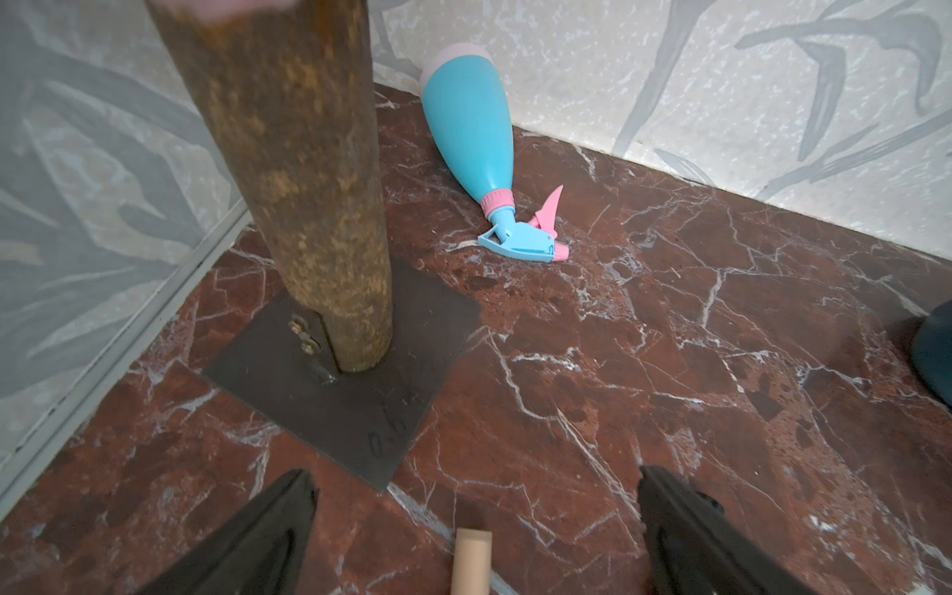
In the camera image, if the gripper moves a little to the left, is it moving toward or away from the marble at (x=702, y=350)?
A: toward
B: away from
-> B
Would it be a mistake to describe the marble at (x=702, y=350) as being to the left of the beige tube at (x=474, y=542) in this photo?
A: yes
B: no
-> A
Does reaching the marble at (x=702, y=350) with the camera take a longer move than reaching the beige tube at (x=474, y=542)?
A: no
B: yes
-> B
